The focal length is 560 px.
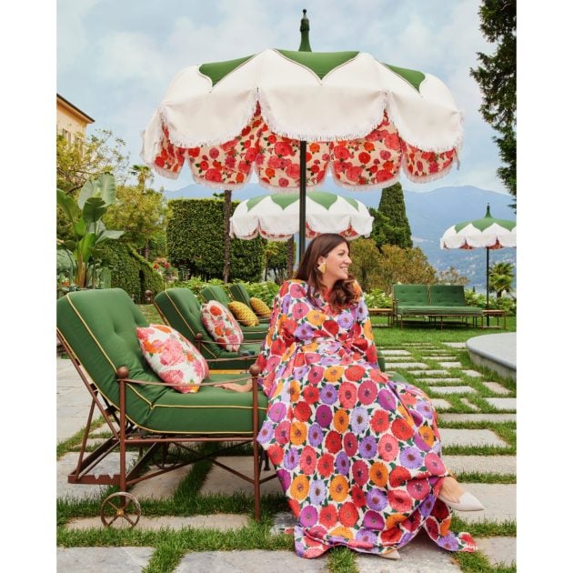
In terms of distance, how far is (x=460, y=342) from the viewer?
11.0 m

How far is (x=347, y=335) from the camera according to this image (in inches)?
132

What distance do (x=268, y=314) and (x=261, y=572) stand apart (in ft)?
23.9

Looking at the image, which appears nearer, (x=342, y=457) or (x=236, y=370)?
(x=342, y=457)

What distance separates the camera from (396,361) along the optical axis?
322 inches

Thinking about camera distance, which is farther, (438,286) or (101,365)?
(438,286)

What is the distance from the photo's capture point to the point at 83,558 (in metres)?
2.49

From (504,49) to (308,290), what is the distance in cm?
1619

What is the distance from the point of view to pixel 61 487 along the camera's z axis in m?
3.38

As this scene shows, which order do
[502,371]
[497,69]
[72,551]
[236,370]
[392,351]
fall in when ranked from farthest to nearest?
[497,69] → [392,351] → [502,371] → [236,370] → [72,551]

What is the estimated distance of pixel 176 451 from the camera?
4.02 m

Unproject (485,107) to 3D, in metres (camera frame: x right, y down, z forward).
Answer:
(6.27, -5.64, 17.77)

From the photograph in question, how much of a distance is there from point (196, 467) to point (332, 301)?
4.77 feet

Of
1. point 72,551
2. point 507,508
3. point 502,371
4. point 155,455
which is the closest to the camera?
point 72,551

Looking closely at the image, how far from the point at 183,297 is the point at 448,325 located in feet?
34.9

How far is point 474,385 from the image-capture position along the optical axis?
21.0ft

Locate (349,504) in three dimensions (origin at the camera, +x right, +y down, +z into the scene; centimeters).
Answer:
(31, 106, 273)

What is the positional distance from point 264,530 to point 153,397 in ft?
2.98

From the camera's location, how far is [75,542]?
2.62 meters

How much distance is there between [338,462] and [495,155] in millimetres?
17202

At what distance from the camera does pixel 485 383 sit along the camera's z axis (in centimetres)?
657

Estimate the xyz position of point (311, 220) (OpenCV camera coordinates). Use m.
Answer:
(0.43, -1.15, 9.78)

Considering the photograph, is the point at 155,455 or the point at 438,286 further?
the point at 438,286
